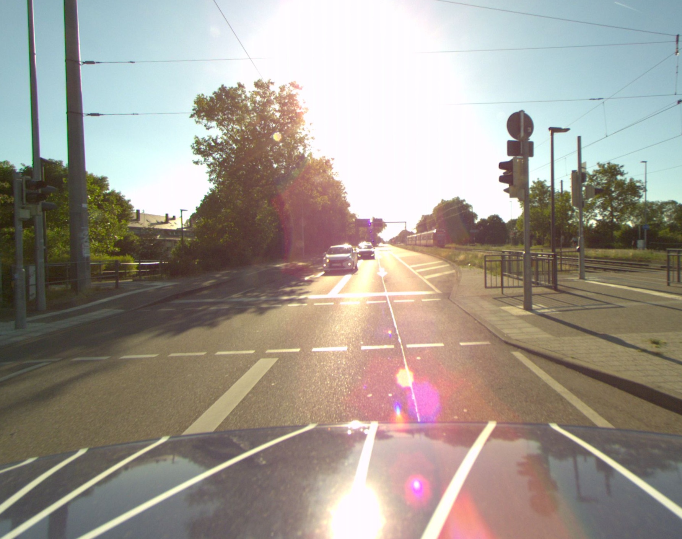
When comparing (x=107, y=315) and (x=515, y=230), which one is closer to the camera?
(x=107, y=315)

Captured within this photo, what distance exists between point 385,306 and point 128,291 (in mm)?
9299

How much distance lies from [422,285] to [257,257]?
59.7 feet

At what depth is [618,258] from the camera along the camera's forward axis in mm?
18790

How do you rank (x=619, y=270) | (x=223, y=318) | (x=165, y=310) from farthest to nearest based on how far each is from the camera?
(x=619, y=270)
(x=165, y=310)
(x=223, y=318)

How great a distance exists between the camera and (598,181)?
4117 centimetres

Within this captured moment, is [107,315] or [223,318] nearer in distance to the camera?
[223,318]

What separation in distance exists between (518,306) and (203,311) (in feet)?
26.2

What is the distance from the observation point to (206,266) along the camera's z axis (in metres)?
20.2

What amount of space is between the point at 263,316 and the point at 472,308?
4.94m

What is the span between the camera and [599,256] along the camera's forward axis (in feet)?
67.5

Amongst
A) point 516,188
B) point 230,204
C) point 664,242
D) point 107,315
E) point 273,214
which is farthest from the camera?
point 664,242

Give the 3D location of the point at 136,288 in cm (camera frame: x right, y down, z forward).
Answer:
(-746, 65, 1376)

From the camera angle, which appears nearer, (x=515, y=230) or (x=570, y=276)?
(x=570, y=276)

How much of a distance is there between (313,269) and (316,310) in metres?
14.6

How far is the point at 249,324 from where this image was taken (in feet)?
26.3

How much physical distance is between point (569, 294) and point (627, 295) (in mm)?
1264

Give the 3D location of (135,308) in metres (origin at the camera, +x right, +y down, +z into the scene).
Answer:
(-5.71, 1.06, 10.52)

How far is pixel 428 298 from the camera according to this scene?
32.6 feet

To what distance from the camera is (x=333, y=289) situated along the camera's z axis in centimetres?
1290

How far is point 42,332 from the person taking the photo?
26.8 ft

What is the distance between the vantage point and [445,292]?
10703 mm

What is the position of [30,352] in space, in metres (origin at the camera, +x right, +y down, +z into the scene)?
(-5.52, 1.45, 6.96)
